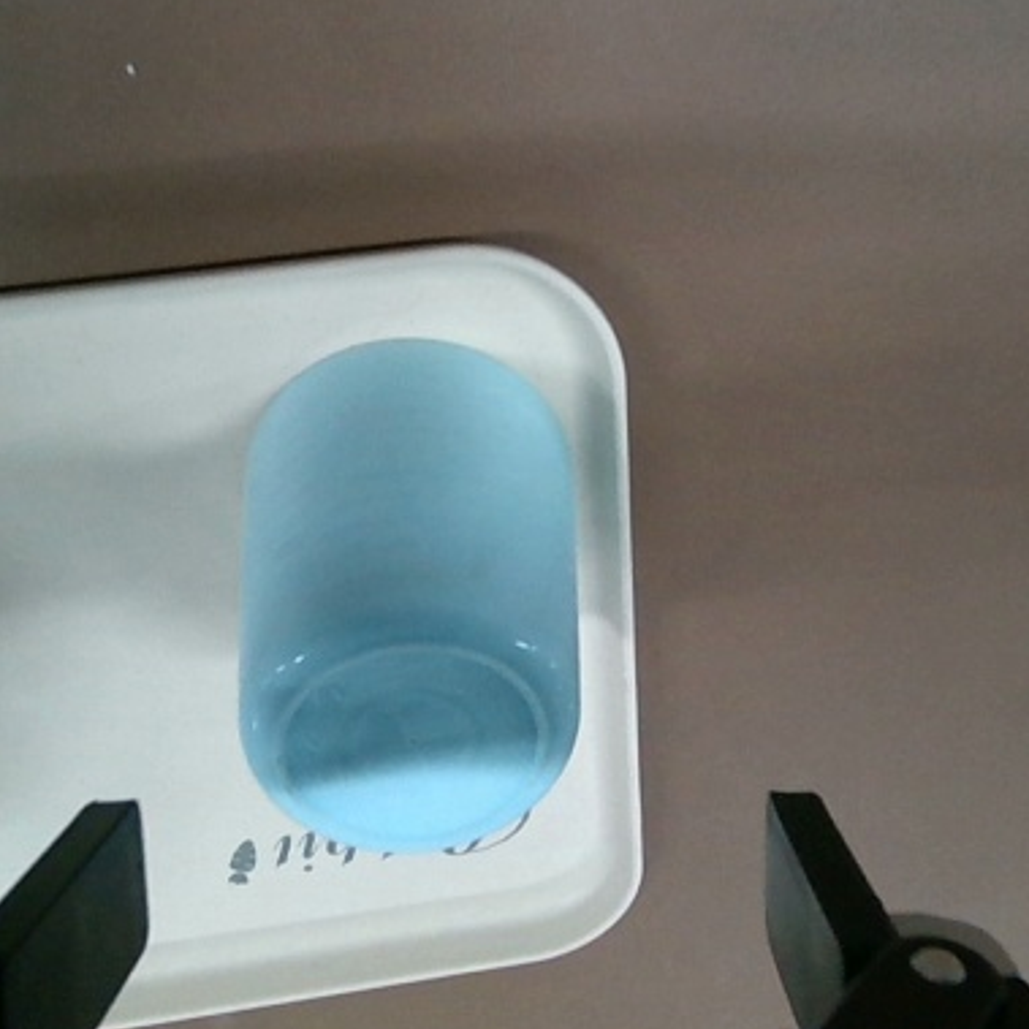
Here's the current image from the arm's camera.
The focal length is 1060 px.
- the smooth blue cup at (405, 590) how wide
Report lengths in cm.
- 5.9 centimetres
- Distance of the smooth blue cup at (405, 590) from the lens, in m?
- 0.164 metres
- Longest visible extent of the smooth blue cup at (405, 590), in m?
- 0.101 metres
